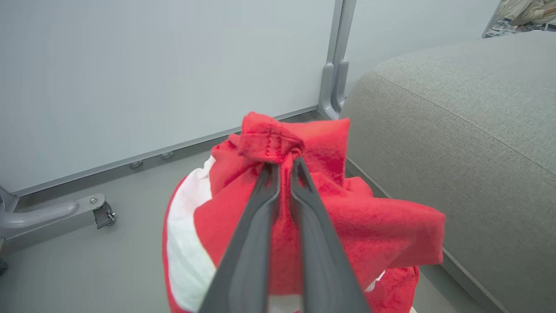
How far back from the lens is the spot at (164, 143)? No need to be exact. Answer in a sentence.
Answer:
Its depth is about 67 cm.
Does the spot at (104, 95) lie farther from the camera than the spot at (414, 84)?
Answer:
Yes
Need depth of the spot at (72, 51) from the camera. No need to be exact. Tell me briefly.
Answer:
Looks like 43 cm.
How far is the spot at (121, 229) from me, looking through this camera? No need to be exact. Tell me briefly.
Answer:
Estimated at 57 cm.
Does the spot at (259, 17) or the spot at (210, 111) sit farther from the camera? Answer in a sentence.
Answer:
The spot at (210, 111) lies farther out.
Tell me the distance between the spot at (121, 229) and the spot at (164, 143). No need to be exact. Tell me briefly.
Answer:
Around 28 cm, point to point.
